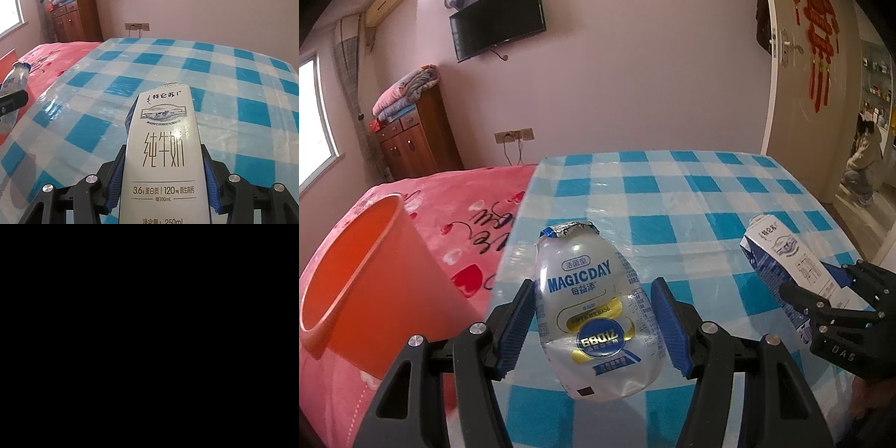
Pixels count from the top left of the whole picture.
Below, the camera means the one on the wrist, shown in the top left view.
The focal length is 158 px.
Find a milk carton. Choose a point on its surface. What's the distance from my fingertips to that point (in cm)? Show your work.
Where the fingertips would meet: pixel (166, 152), depth ≈ 12.9 cm
Milk carton: pixel (164, 157), depth ≈ 9.8 cm
Ahead = object depth - fingertip depth = 9.8 - 12.9 = -3.1 cm
Right of the fingertips ≈ -0.2 cm
Down from the fingertips ≈ -0.5 cm
Straight-line distance = √(ahead² + right² + down²) = √((-3.1)² + (-0.2)² + (-0.5)²) = 3.1 cm
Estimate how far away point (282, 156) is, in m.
0.158
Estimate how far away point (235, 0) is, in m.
0.954
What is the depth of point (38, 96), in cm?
48.4
